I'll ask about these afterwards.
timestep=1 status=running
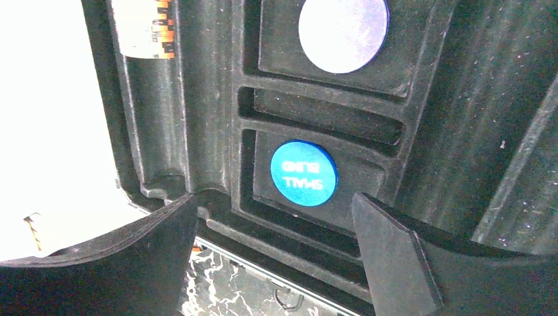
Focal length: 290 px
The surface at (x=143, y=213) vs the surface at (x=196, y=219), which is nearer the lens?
the surface at (x=196, y=219)
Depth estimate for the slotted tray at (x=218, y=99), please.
approx. 210 mm
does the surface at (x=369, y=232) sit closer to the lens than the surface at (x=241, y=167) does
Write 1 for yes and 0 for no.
1
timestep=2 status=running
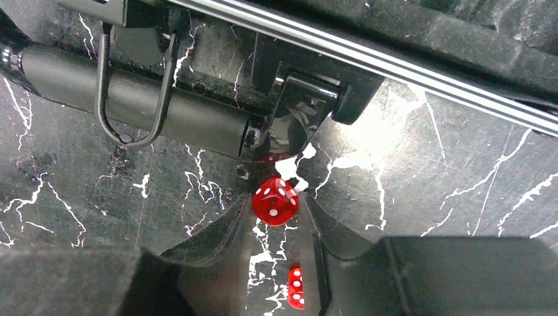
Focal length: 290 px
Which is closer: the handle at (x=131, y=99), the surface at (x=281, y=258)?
the handle at (x=131, y=99)
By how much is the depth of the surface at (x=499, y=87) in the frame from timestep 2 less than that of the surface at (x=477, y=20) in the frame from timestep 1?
46 mm
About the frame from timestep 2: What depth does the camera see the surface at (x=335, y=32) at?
approx. 70 mm
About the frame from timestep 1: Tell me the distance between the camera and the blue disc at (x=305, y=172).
approx. 195 mm
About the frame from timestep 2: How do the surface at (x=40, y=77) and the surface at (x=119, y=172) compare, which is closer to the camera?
the surface at (x=40, y=77)
